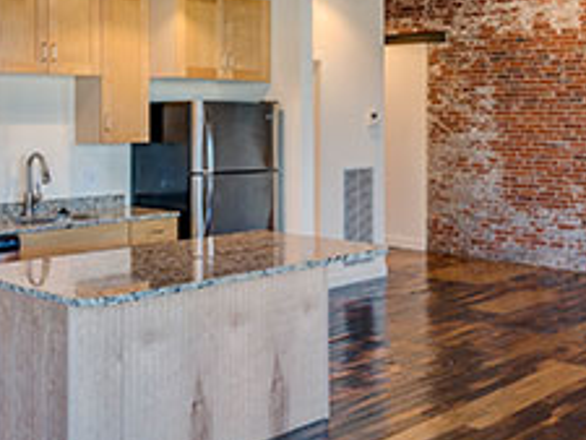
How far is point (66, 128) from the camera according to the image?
5.87m

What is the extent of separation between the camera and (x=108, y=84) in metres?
5.75

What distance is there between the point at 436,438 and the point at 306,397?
651 millimetres

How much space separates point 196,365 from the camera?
387 cm

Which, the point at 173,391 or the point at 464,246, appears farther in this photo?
the point at 464,246

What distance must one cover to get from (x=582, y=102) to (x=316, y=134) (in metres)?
2.71

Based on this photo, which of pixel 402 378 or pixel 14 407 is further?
pixel 402 378

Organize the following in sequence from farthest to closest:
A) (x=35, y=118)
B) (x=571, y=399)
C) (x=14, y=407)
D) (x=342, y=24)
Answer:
(x=342, y=24) > (x=35, y=118) > (x=571, y=399) > (x=14, y=407)

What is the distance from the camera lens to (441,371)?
5291 mm

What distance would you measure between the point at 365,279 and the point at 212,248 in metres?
3.82

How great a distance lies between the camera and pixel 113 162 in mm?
6231

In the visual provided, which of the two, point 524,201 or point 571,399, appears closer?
point 571,399

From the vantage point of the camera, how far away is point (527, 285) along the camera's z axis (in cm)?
802

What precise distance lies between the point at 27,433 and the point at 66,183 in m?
2.54

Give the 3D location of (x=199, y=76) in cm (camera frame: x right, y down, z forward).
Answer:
(-67, -102, 615)

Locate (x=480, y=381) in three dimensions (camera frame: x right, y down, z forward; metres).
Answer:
(1.07, 0.91, 5.10)

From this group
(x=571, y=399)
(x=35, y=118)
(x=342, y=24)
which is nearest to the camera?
(x=571, y=399)

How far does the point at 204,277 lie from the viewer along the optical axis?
356cm

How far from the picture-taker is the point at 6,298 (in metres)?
3.79

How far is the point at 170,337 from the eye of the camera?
3757 mm

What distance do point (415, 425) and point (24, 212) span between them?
280cm

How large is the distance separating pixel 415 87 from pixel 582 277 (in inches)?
114

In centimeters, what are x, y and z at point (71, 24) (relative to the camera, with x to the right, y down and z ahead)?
(-141, -124, 548)
